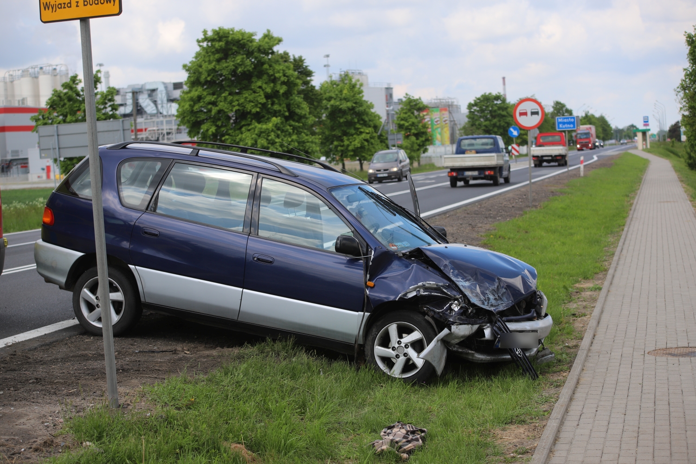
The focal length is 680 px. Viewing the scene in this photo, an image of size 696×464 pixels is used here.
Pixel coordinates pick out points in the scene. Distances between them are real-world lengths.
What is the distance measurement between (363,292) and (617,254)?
7.59m

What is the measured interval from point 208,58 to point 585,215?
3038 centimetres

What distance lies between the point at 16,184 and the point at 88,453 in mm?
77397

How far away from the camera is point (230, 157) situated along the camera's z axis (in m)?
5.98

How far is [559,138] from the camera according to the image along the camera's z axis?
60.1 metres

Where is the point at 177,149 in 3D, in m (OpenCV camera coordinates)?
(-1.54, -0.75, 6.18)

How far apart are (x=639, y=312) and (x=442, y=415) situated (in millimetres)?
3979

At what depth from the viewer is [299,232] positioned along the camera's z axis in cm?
541

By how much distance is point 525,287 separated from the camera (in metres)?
5.30

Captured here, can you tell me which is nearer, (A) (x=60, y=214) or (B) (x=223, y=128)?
(A) (x=60, y=214)

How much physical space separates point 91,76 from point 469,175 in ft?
84.1

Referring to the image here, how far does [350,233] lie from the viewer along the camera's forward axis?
5293 millimetres

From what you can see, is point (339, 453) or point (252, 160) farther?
point (252, 160)

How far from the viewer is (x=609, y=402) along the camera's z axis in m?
4.68

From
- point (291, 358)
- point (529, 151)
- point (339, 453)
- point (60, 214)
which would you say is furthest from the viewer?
point (529, 151)

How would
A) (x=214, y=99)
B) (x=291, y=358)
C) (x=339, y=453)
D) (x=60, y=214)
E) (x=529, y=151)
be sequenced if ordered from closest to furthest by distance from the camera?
(x=339, y=453)
(x=291, y=358)
(x=60, y=214)
(x=529, y=151)
(x=214, y=99)

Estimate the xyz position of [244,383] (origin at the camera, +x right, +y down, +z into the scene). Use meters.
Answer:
(-0.70, 1.03, 4.61)

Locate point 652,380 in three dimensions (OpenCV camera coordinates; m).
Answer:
(2.29, 1.12, 5.11)

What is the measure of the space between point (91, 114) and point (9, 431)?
5.91ft

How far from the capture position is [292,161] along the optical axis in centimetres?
659

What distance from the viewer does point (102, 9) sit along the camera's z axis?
378 cm

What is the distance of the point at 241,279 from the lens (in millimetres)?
5395

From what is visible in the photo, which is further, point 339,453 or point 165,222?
point 165,222
